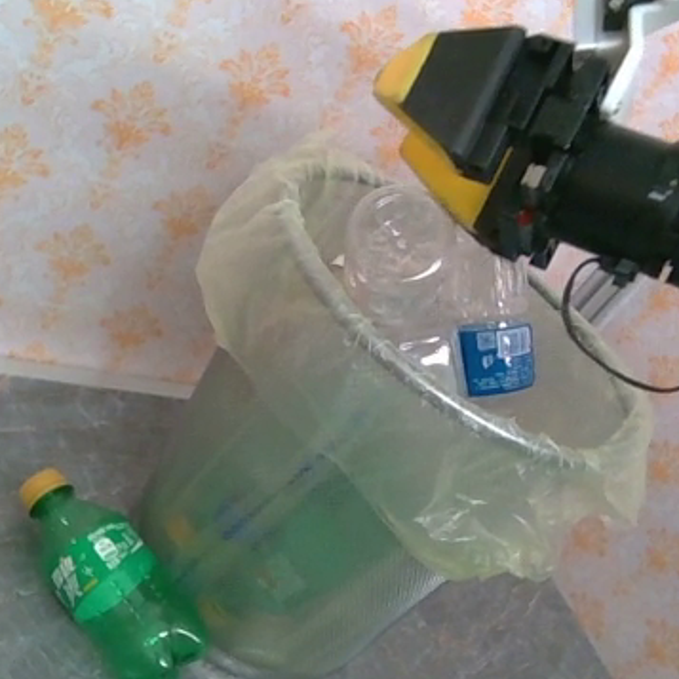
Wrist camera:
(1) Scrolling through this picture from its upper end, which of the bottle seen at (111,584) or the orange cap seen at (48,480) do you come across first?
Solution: The orange cap.
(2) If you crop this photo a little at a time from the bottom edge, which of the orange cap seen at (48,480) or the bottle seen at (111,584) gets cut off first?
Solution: The bottle.
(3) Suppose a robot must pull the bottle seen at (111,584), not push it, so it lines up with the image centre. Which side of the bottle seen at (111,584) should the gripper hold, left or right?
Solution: Right.
